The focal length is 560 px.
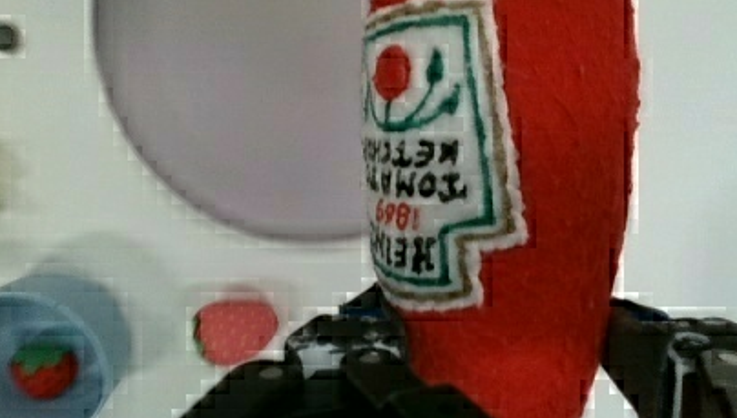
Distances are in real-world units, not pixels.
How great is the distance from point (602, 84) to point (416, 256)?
0.05 m

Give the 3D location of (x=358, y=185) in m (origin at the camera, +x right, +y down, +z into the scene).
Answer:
(-0.006, -0.015, 0.359)

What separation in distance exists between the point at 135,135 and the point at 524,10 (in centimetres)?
31.3

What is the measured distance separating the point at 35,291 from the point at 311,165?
191 millimetres

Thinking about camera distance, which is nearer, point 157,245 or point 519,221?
point 519,221

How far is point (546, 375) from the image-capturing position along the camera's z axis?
13.1cm

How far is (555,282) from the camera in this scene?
124 millimetres

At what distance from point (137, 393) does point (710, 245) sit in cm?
38.0

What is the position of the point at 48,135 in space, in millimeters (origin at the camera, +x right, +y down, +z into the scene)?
(-207, -47, 368)

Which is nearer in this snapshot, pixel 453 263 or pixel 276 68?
pixel 453 263

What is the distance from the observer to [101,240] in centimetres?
37.6

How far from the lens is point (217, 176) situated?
0.36m

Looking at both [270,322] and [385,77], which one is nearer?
[385,77]

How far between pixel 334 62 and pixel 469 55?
0.845 feet

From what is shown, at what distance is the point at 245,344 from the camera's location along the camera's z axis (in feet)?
1.20

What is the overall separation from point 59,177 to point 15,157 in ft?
0.10

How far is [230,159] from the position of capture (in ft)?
1.19

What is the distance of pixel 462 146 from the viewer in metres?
0.11

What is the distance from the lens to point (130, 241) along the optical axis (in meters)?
0.38

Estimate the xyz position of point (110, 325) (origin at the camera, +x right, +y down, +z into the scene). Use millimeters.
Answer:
(-169, 77, 375)

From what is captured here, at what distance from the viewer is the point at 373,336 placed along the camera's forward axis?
4.74 inches
